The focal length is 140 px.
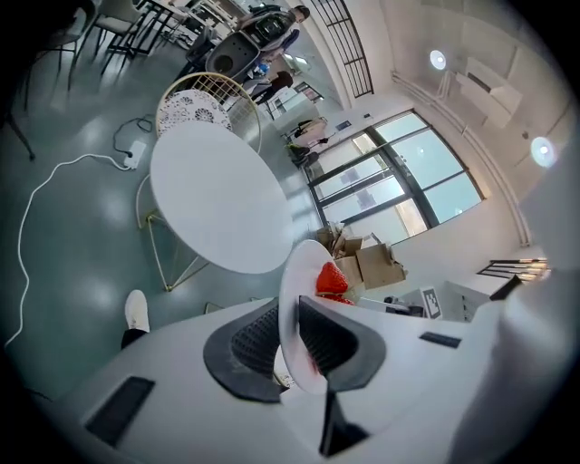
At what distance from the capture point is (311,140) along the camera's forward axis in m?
3.748

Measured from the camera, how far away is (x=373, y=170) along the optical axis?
3.372 m

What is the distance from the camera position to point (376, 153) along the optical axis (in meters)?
3.364

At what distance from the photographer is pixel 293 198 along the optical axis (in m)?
3.001

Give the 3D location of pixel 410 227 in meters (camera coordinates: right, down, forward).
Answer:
(2.922, -0.099, 2.758)

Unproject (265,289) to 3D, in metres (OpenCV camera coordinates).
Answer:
(-0.245, 0.521, 1.168)

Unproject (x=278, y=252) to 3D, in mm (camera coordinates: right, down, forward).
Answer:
(-39, 59, 392)

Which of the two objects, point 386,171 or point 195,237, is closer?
point 195,237

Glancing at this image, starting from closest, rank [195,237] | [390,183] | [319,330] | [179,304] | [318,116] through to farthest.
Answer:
[319,330], [195,237], [179,304], [390,183], [318,116]

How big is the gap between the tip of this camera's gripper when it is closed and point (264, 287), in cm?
118.1

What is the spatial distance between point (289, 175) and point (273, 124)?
7.846 ft

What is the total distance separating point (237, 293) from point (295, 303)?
0.989 m

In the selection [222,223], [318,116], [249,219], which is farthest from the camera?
[318,116]

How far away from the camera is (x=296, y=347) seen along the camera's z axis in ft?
0.309

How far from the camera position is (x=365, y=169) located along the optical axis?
3.494m

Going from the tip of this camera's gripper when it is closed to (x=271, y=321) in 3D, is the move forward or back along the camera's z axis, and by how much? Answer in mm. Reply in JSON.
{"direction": "back", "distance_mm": 26}

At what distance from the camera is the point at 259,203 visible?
0.410 meters

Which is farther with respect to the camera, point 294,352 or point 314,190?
point 314,190

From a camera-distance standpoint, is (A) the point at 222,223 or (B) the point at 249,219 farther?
(B) the point at 249,219

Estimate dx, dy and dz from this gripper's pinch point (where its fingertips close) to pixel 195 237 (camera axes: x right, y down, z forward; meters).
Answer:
(-0.167, -0.044, 0.087)

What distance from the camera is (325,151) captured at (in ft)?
13.734

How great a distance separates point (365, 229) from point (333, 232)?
112.8 cm

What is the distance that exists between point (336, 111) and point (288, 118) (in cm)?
169.8

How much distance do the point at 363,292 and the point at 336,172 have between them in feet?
11.102

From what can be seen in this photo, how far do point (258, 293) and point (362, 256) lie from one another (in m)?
2.114

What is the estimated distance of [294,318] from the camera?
9.9cm

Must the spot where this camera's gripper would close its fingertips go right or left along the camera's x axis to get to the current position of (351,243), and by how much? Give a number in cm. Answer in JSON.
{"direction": "right", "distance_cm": 122.0}
